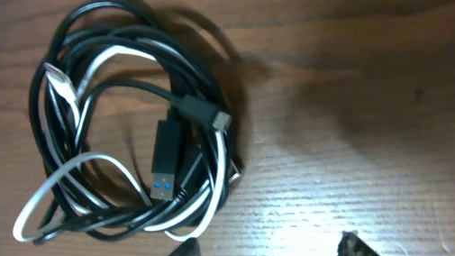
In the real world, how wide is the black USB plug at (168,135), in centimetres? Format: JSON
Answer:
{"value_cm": 1.3}
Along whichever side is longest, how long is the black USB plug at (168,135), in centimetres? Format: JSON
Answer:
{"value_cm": 4.4}
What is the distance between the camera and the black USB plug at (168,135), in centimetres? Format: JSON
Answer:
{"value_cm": 14.3}
